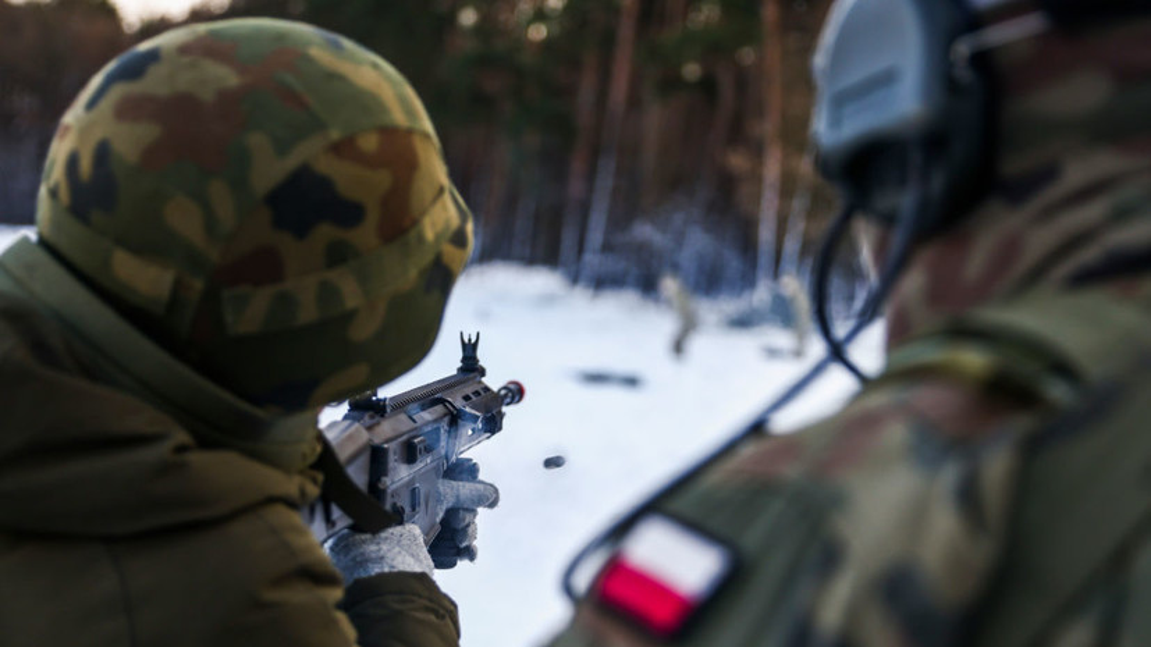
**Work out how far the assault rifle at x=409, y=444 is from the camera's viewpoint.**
117.8 centimeters.

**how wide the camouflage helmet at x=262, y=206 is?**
25.9 centimeters.

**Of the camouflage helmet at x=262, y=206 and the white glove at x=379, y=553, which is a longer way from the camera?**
The white glove.

